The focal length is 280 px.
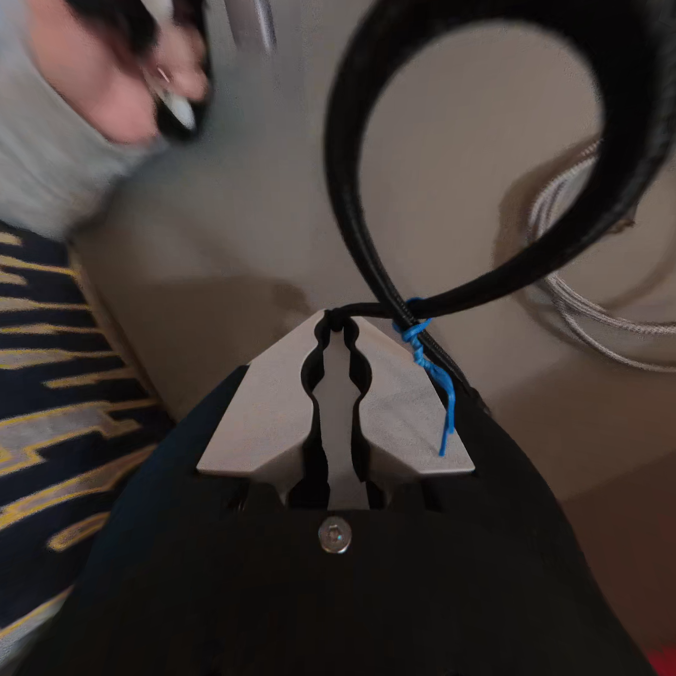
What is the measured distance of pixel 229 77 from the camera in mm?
219

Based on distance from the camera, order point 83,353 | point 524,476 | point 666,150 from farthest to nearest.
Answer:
point 83,353
point 524,476
point 666,150

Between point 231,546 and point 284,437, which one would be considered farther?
point 284,437

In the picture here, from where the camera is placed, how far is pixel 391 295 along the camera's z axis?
0.081m

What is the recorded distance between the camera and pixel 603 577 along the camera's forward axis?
0.470ft

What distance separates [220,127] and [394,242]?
167 millimetres

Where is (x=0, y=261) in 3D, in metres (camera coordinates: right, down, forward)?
(-0.233, -0.053, 0.196)

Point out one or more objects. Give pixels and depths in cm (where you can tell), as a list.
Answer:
- grey braided cable (585, 311)
- blue twist tie (413, 339)
- black cable (344, 190)
- table (237, 219): 20.9 cm

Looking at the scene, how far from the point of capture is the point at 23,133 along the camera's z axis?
185mm

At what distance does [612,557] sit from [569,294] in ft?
0.441

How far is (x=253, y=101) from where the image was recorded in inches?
8.35

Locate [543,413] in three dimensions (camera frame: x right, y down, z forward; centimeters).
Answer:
(11.1, 4.1, 15.4)

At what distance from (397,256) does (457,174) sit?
0.060 m

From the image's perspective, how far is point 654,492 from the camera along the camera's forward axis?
0.459 ft

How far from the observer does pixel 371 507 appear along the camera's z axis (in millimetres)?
173

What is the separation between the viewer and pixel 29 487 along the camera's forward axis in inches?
5.37

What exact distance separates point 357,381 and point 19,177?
0.282 meters

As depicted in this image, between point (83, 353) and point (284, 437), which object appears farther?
point (83, 353)
